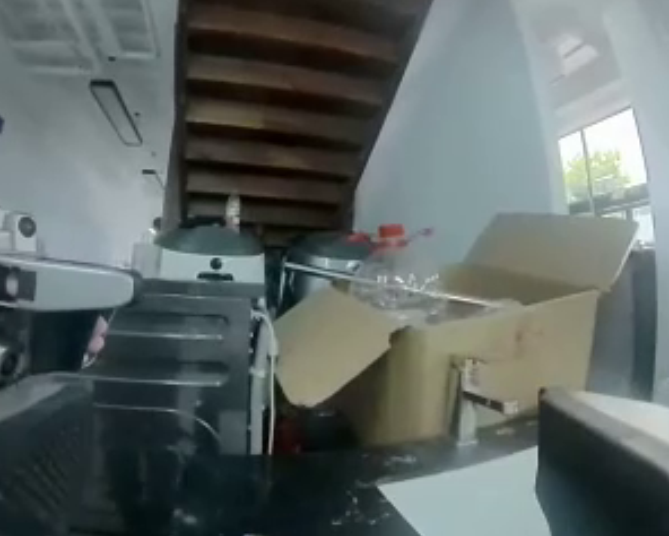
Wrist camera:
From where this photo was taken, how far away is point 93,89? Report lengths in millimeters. 1992 mm.
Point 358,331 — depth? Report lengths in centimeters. Estimated at 70.6 cm.
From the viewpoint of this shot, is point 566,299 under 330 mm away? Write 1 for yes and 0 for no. 0
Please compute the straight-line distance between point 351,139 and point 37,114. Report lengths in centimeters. Approximately 247.7 cm.
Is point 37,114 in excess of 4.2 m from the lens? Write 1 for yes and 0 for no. 0
